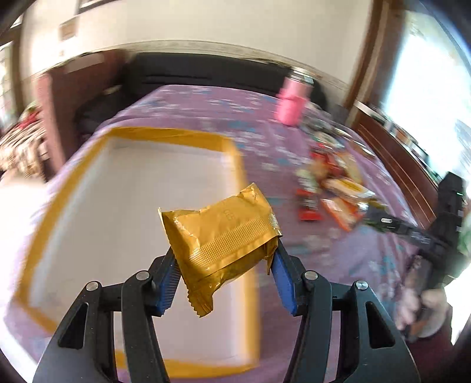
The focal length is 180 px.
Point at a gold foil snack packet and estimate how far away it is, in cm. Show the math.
Position in the image: (216, 242)
Edges: (178, 265), (280, 230)
Size in the image = √((280 − 178)² + (265 − 230)²) = 108 px
True size ≈ 5.9 cm
Distance = focal length × true size / size in the image = 180 × 5.9 / 108 = 9.8 cm
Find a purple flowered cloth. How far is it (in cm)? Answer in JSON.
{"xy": [273, 149], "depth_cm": 37.3}
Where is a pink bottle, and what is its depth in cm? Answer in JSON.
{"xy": [295, 93], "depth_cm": 43.3}
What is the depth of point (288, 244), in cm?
21.9
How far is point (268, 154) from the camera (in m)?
0.357
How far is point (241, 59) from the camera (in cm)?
126.0
